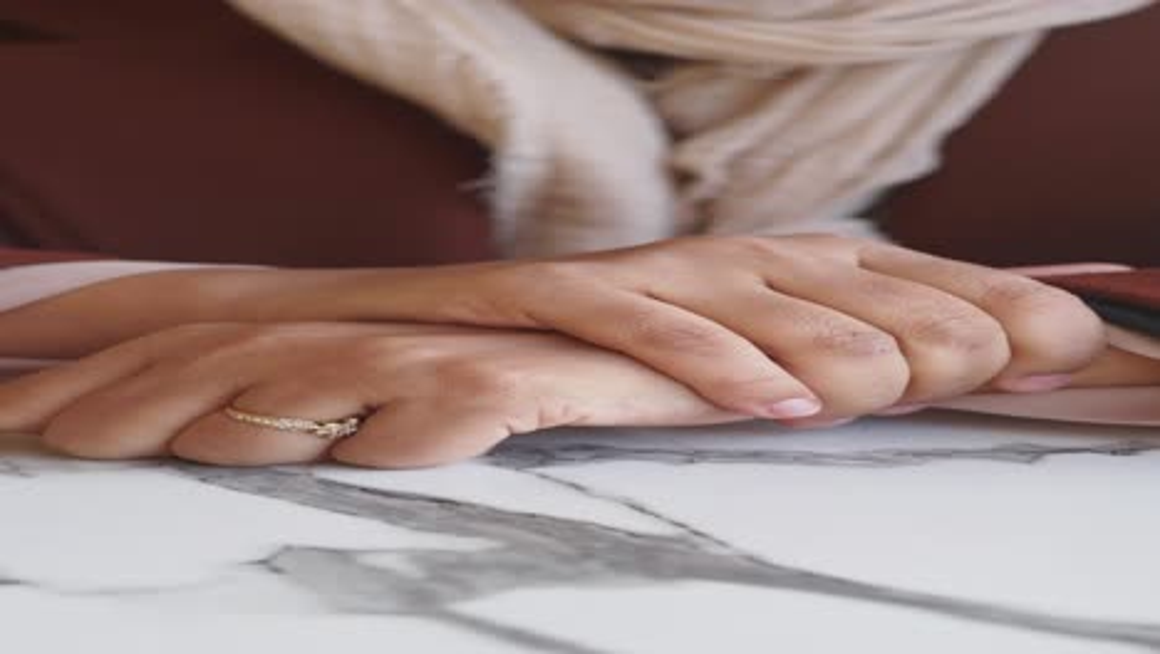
The distance between the lens and the ring on finger near column 301, row 424 is 335 millimetres.
The longest side of the ring on finger near column 301, row 424 is approximately 18 millimetres.
